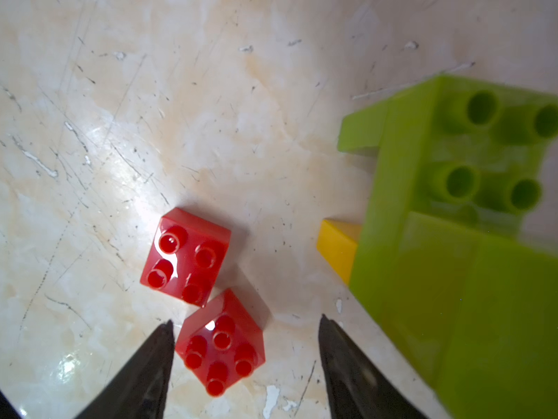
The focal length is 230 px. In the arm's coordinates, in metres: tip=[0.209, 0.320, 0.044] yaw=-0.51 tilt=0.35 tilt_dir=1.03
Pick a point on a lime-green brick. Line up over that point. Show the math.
Lime-green brick: pixel (450, 269)
Spot straight below the gripper: (246, 295)
Gap right in the image ≈ 0.041 m
Gap up in the image ≈ 0.044 m
Image right, in the arm's axes = (cos(yaw), sin(yaw)) = (cos(-0.51), sin(-0.51)) = (0.873, -0.488)
Image up, in the arm's axes = (-sin(yaw), cos(yaw)) = (0.488, 0.873)
Move = gap right × image right + gap up × image up = 0.041 × (0.873, -0.488) + 0.044 × (0.488, 0.873) = (0.057, 0.018) m
Target = tip + move = (0.209, 0.320) + (0.057, 0.018) = (0.266, 0.338) m
Length of the move = √(0.057² + 0.018²) = 0.060 m
Lined up before the move (within 0.02 m)? 0.060 ≥ 0.02, so no
